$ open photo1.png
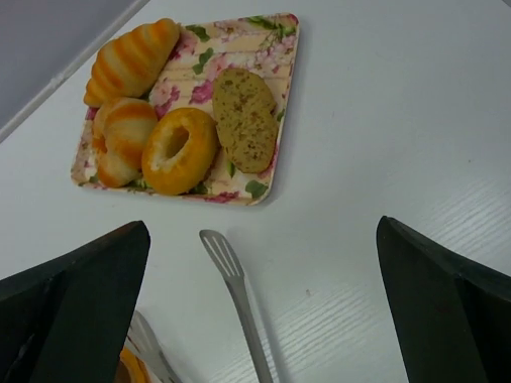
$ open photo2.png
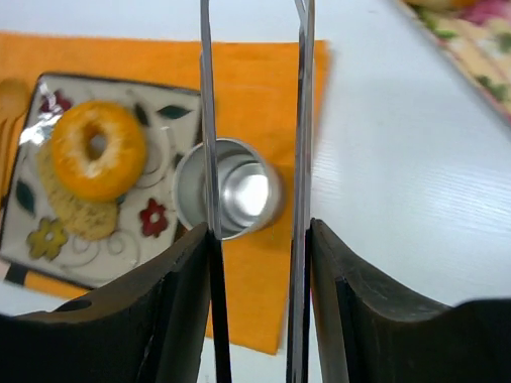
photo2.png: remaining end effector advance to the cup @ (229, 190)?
5.7 inches
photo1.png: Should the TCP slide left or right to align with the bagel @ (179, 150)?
Left
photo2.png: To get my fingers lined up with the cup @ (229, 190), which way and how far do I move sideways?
Left by 1.4 inches
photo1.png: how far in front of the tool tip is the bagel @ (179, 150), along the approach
8.7 inches
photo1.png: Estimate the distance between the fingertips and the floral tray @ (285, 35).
13.0 inches
